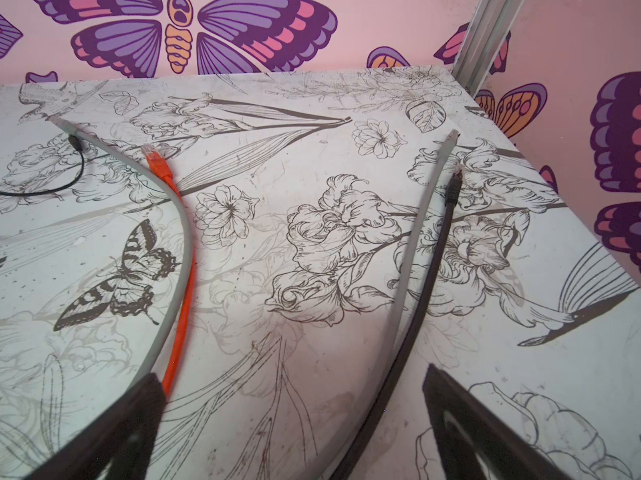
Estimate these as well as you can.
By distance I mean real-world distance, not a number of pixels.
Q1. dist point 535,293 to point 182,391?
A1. about 23.8 cm

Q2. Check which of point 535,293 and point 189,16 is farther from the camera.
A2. point 189,16

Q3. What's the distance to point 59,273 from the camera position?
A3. about 17.9 cm

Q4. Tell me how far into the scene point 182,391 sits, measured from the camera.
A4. about 14.8 cm

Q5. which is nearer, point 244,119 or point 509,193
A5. point 509,193

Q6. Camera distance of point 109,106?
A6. about 30.1 cm

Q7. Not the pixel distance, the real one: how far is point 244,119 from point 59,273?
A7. about 22.1 cm

